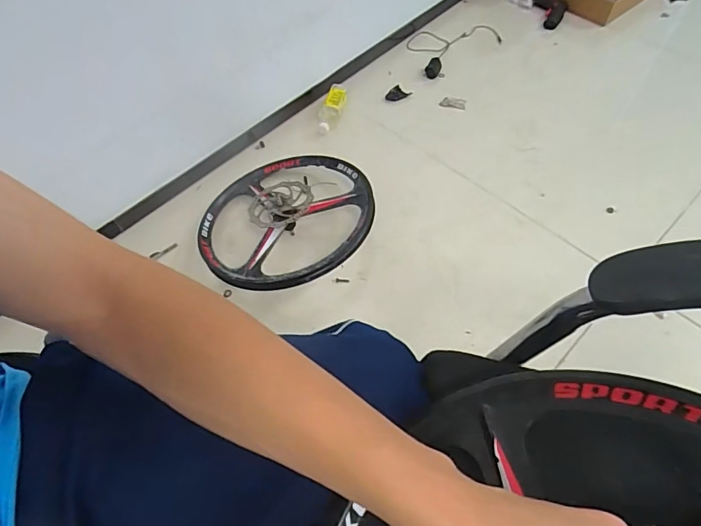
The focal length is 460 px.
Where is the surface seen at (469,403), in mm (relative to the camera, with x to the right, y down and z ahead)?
(104, 123, 426)

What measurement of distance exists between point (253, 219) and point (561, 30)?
1202 millimetres

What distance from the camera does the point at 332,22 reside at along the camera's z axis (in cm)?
123.6

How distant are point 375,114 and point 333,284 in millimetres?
536

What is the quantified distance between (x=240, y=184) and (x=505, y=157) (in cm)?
68.3

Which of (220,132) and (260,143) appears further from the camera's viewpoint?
(260,143)

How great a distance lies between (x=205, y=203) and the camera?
120.1 centimetres

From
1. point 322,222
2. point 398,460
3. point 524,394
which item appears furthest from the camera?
point 322,222

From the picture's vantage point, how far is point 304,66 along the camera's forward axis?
1.27m

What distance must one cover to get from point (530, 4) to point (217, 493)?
172.9cm

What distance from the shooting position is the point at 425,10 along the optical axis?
4.951 ft

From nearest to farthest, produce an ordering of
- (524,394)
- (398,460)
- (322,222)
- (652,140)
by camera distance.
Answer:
(398,460)
(524,394)
(322,222)
(652,140)

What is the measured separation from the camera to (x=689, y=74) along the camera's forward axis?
4.606ft

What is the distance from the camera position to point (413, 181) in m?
1.22

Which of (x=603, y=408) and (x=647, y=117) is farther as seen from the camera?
(x=647, y=117)

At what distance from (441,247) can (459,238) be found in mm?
51

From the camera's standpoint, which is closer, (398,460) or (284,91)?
(398,460)

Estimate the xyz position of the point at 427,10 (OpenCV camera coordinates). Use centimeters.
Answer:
(25.6, -84.7, 151.2)

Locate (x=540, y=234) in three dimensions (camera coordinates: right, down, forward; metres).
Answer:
(0.423, -0.067, 1.068)

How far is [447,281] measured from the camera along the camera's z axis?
3.515 feet

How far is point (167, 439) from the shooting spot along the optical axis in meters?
0.38

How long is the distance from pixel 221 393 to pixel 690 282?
29.5 cm

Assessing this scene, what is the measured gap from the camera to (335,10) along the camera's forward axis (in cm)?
121.2
